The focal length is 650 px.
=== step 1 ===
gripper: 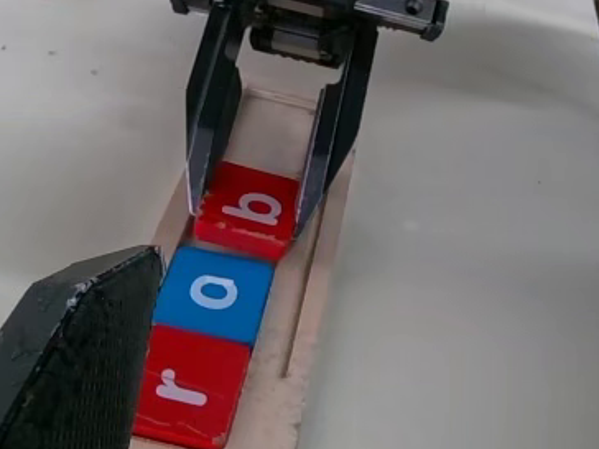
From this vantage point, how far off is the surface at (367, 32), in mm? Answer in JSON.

{"result_mm": 214}

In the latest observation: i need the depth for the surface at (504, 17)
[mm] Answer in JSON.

{"result_mm": 363}

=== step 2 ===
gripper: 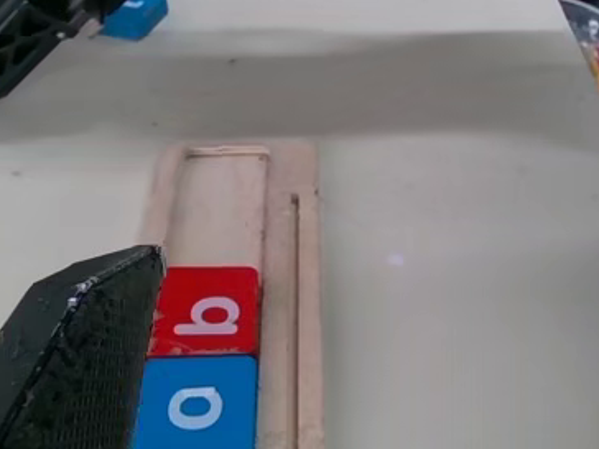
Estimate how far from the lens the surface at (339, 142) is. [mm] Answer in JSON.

{"result_mm": 254}

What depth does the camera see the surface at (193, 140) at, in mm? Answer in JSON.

{"result_mm": 254}

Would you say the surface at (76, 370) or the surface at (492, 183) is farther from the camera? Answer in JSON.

{"result": "surface at (492, 183)"}

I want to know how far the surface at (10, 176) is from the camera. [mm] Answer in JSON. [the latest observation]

{"result_mm": 240}

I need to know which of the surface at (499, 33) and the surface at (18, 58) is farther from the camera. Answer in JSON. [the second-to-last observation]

{"result": "surface at (499, 33)"}

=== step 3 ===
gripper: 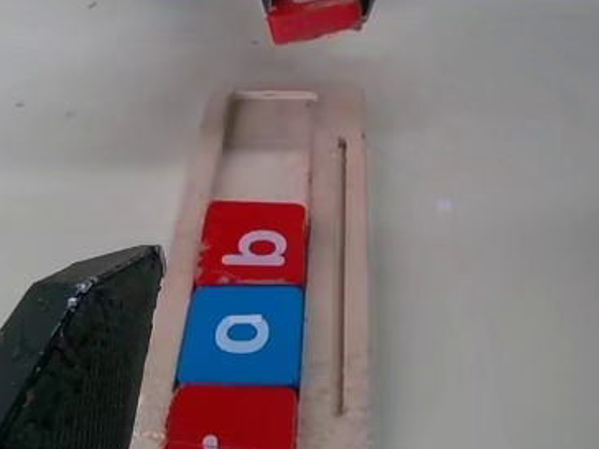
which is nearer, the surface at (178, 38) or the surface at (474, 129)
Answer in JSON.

{"result": "surface at (474, 129)"}

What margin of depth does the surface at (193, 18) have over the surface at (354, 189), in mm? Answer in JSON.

{"result_mm": 77}

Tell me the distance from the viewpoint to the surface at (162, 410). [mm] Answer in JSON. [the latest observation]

{"result_mm": 164}

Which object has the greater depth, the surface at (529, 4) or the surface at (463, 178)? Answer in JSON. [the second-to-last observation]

{"result": "surface at (529, 4)"}

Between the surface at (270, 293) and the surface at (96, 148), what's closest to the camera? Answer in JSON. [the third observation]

{"result": "surface at (270, 293)"}

